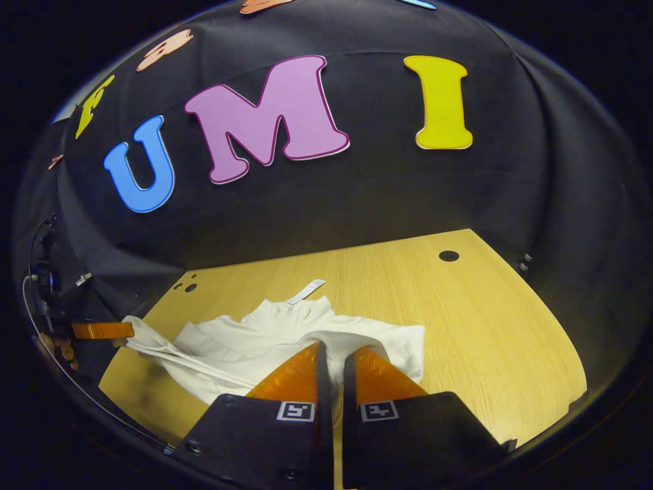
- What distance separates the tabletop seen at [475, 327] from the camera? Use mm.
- 291 mm.
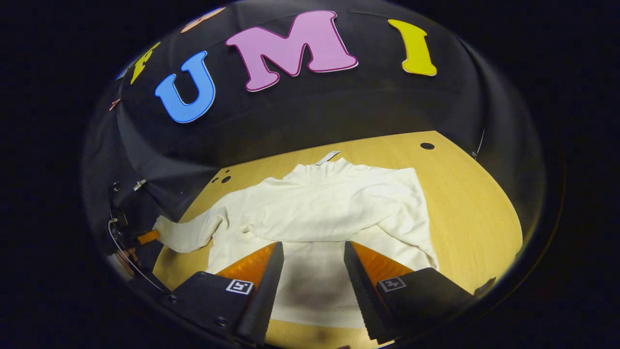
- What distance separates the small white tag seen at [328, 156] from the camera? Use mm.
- 555 mm.
